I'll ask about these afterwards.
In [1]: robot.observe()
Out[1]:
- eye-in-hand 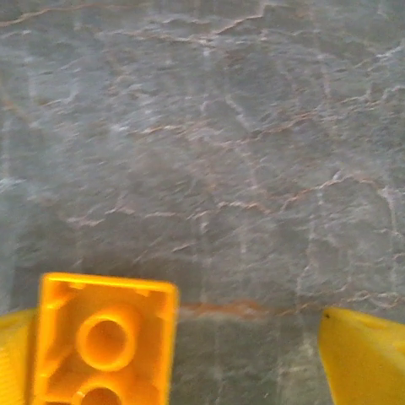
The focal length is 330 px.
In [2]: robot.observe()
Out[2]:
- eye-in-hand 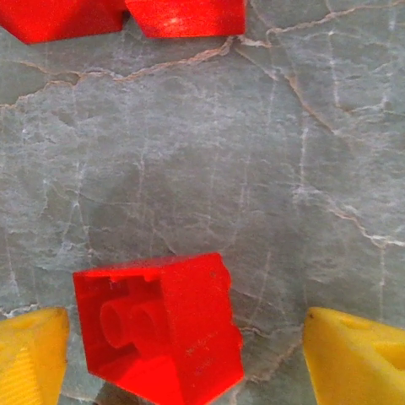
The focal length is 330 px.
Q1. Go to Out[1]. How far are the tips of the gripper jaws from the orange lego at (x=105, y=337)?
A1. 2.3 cm

